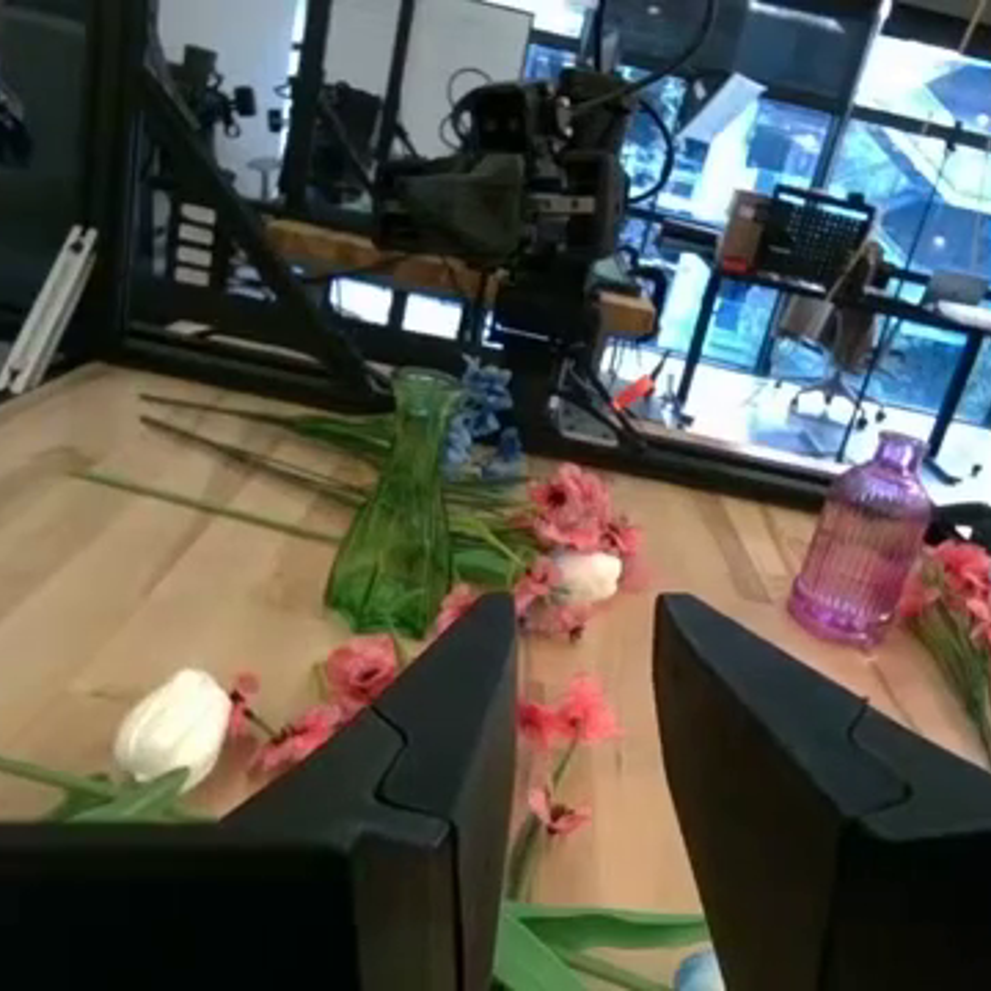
Prompt: If a radar at the camera scanned the scene, which of the leaf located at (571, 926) or the green vase would give the shorter echo delay?
Response: the leaf

Prompt: Suppose the green vase is moved to where the leaf now sits. Which way does it go in the image, left or right?
Response: right

Prompt: If the green vase and the leaf were packed into a tray keeping their left-to-right order from the photo, which end would the leaf go in, right or left?
Response: right

Prompt: For an observer way out past the leaf and the green vase, facing the camera, which would be the foreground object, the leaf or the green vase?
Response: the green vase

Prompt: With y measured downward from the top of the image, whose center has the lower y number, the leaf or the green vase?
Response: the green vase

